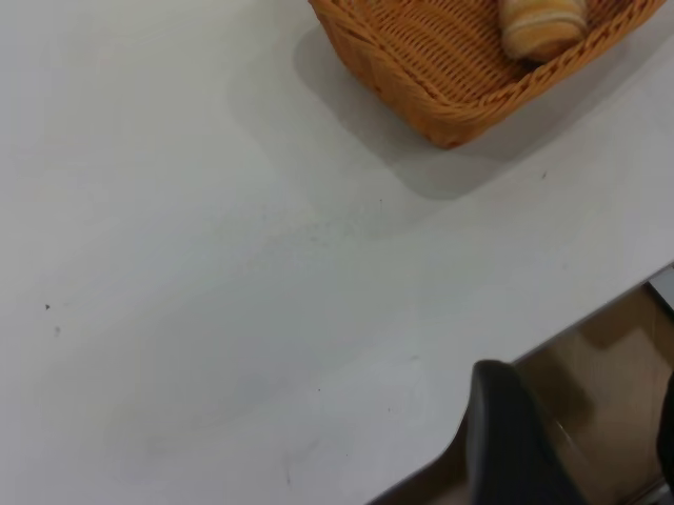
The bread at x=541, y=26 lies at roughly 47.4 cm from the camera.
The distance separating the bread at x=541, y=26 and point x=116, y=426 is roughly 40.5 cm.
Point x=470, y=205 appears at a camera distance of 47.3 cm.
